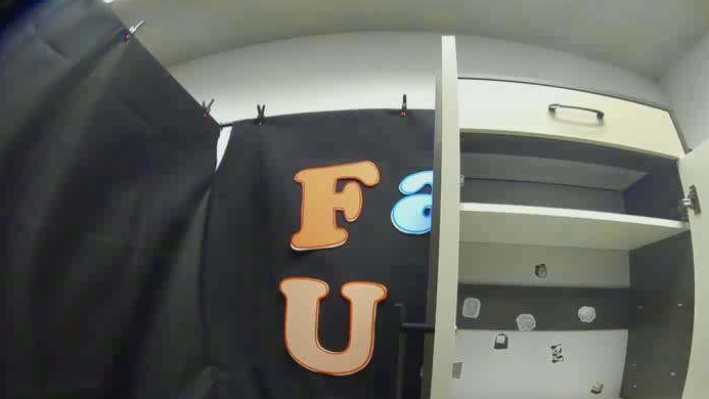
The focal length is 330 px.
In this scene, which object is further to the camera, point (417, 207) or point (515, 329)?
point (417, 207)

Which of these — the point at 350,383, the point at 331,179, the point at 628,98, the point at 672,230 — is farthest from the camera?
the point at 331,179

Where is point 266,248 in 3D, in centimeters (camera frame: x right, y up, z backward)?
(-29.7, -17.3, -105.9)

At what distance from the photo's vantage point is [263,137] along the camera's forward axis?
128.7 centimetres

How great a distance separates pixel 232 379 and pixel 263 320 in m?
0.256

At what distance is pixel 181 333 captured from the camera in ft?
2.785

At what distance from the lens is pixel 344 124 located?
1227mm

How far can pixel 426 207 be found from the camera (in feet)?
3.158

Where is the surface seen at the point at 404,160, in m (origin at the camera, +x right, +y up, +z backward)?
(0.161, 0.152, -1.074)

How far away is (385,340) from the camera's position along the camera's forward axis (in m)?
0.827

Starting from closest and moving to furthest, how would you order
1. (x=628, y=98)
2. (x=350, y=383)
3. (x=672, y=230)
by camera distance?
(x=672, y=230)
(x=628, y=98)
(x=350, y=383)

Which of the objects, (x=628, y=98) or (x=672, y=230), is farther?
(x=628, y=98)

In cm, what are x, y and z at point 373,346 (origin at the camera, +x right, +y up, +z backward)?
(4.6, -46.4, -82.9)

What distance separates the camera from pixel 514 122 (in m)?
0.583

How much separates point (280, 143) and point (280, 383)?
0.969 meters

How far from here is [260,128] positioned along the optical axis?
1322 millimetres

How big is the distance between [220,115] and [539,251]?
1607mm

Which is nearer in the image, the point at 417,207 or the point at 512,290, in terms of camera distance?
the point at 512,290

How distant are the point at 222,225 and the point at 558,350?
115.0 cm

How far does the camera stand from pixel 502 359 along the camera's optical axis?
62.5cm

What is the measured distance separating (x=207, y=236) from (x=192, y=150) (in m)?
0.385

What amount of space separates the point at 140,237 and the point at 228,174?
47.8 centimetres

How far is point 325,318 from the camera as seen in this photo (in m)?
0.900
